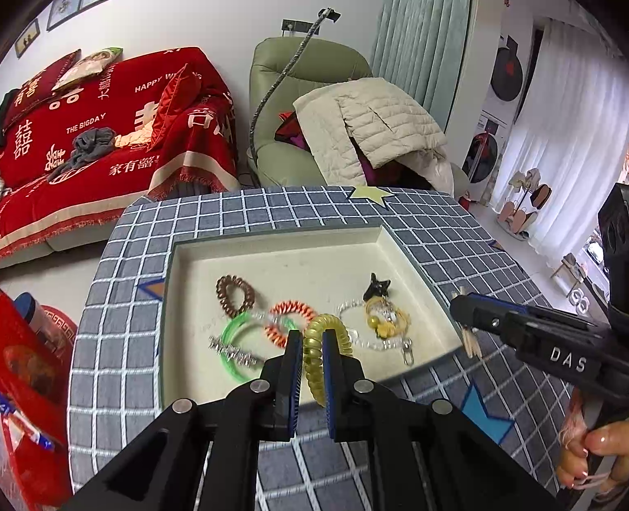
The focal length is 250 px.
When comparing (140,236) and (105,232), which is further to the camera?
(105,232)

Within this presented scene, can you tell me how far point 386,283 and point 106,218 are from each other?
1.07 m

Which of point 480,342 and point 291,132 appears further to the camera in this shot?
point 291,132

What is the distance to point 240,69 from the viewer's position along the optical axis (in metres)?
1.21

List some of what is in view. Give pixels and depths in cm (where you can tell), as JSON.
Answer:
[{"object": "clear bead bracelet", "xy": [353, 320]}, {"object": "red-covered sofa", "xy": [106, 128]}, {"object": "green armchair", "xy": [306, 75], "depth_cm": 105.9}, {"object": "yellow ornament", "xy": [386, 318], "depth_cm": 26.2}, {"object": "cream tray", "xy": [269, 254], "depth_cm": 32.4}, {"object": "clip", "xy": [470, 340], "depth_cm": 14.4}]

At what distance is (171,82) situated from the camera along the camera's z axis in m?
0.72

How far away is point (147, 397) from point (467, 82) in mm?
1695

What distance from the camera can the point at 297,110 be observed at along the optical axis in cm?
80.5

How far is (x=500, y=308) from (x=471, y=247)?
35.6cm

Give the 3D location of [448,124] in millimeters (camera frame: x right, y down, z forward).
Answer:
(746, -749, 1136)

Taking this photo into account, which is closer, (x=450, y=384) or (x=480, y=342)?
(x=450, y=384)

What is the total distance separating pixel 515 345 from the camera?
0.09m

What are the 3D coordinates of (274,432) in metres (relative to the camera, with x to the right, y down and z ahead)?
(-0.011, 0.050, 0.059)

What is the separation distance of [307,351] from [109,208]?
105.8cm

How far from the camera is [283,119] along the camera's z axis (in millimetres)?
1010

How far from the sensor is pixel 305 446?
0.16 meters

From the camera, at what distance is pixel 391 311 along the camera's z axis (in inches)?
10.57

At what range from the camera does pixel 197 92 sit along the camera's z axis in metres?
0.91
